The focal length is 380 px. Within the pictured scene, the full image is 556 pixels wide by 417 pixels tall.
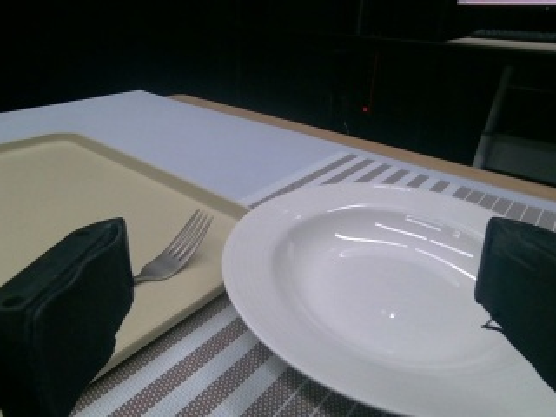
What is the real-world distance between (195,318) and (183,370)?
3.7 centimetres

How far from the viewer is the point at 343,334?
8.38 inches

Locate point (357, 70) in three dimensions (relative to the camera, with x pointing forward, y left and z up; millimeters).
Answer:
(1886, -393, 687)

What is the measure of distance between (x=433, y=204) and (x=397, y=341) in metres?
0.132

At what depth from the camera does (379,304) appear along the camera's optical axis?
0.234 m

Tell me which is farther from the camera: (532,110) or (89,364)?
(532,110)

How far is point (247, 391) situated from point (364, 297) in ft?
0.309

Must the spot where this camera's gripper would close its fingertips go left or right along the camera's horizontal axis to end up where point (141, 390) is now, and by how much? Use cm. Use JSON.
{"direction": "left", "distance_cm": 7.3}

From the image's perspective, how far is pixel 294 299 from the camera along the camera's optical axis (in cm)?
22.2

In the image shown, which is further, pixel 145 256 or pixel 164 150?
pixel 164 150

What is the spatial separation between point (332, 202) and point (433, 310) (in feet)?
0.359

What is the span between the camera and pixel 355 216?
299 mm

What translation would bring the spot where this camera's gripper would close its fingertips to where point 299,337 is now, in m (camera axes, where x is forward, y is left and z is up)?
(0.065, -0.004, -0.055)

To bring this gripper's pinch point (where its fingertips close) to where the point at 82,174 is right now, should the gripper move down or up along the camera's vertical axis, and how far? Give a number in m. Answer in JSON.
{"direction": "up", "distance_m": 0.042}

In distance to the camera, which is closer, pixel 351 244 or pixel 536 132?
pixel 351 244

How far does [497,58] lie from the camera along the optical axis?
1043 mm

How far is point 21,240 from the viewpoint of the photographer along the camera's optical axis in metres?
0.284

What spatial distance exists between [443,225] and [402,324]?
0.098 m

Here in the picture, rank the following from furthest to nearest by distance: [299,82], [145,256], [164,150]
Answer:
[299,82] > [164,150] > [145,256]

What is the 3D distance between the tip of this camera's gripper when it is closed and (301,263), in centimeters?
15.0

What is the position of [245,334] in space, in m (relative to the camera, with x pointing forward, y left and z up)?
(0.217, 0.019, -0.073)

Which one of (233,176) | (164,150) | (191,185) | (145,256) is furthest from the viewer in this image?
(164,150)

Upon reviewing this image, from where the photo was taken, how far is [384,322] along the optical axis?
0.727ft

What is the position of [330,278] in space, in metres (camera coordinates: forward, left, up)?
(0.253, -0.035, -0.047)

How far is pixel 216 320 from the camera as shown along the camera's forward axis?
225mm

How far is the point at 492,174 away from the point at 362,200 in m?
0.263

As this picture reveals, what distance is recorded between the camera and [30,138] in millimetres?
454
